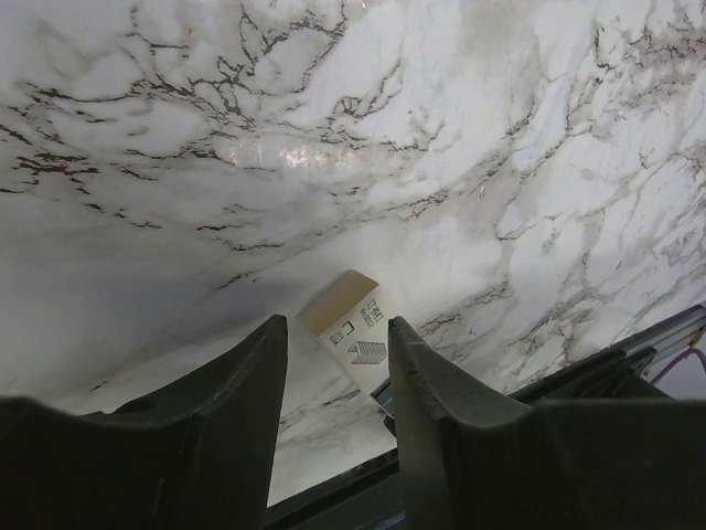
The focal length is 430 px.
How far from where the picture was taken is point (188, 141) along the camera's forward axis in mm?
112

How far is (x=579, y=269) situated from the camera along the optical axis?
302mm

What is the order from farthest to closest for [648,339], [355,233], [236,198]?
[648,339] → [355,233] → [236,198]

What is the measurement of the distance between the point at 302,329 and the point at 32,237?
95 mm

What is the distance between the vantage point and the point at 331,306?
6.48 inches

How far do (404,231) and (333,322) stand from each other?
4.8 centimetres

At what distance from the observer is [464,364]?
272 mm

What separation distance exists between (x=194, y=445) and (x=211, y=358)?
3.76 inches

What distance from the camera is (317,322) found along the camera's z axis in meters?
0.16

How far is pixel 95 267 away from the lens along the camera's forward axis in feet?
0.38

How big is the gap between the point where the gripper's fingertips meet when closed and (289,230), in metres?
0.04

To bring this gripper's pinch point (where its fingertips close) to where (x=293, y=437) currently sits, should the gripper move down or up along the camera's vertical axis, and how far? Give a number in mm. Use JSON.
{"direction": "down", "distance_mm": 61}

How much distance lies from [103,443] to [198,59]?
0.302 ft

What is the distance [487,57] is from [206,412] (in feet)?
0.49

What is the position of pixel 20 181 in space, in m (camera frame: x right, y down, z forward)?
(-0.075, -0.020, 0.096)

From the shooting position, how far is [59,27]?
0.285 feet

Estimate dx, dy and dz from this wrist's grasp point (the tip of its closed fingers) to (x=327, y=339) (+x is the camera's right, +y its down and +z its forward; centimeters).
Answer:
(-0.4, 0.7, 1.2)

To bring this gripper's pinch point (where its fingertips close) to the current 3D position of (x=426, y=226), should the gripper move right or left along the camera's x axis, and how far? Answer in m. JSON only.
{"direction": "right", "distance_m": 0.036}

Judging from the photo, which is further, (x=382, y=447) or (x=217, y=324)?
(x=382, y=447)

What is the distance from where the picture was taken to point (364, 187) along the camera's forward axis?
15.3cm

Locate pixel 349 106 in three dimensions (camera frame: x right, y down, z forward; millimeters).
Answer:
(-2, -51, 134)

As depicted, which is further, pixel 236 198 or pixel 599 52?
pixel 599 52

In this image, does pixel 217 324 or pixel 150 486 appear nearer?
pixel 150 486

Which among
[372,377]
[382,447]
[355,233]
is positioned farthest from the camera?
[382,447]

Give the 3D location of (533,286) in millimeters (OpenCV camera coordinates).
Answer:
(112, 10, 272)

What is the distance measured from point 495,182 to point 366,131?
0.08 m

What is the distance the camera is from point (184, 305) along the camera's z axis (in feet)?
0.45
